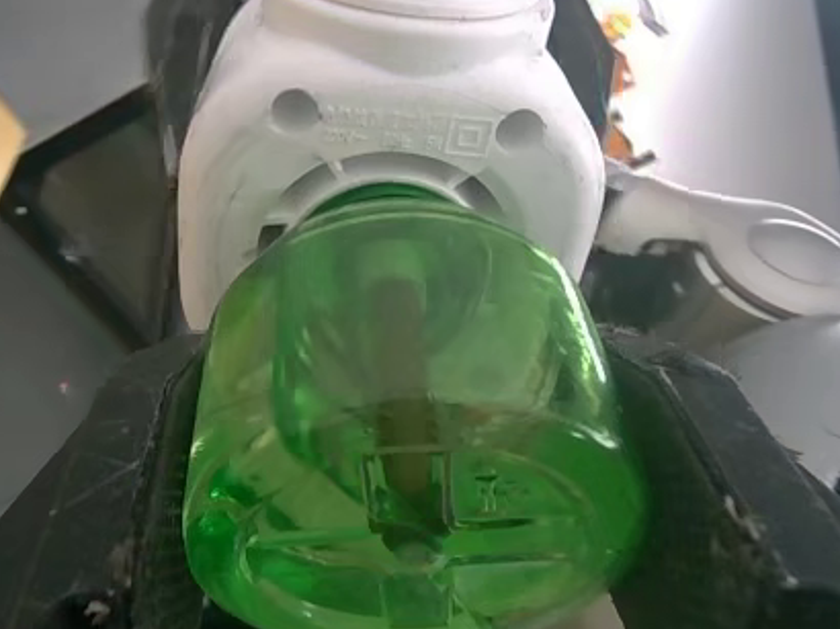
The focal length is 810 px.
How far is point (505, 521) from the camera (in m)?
0.072
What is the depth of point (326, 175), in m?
0.101
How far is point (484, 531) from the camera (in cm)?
7.2
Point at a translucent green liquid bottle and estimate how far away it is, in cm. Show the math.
Position in the image: (412, 482)
Edges: (197, 418), (615, 418)
Span in the image = 615 - 197 = 418 px
Actual span ≈ 3.7 cm
Depth = focal length * actual span / span in the image = 810 * 3.7 / 418 = 7.2 cm
